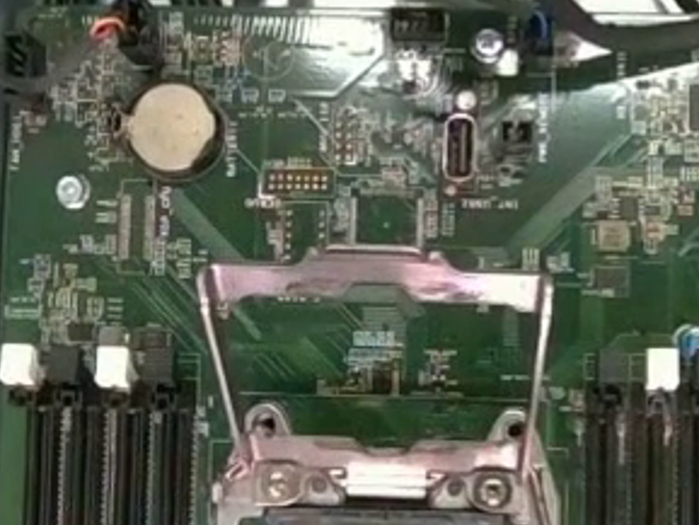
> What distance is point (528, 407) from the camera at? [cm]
Roughly 20.9cm from the viewpoint.
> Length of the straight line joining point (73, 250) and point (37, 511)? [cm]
Roughly 5.9cm.
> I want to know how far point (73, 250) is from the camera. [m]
About 0.226m from the camera.
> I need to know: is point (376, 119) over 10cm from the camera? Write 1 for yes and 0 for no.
1
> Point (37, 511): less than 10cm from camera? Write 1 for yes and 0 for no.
0
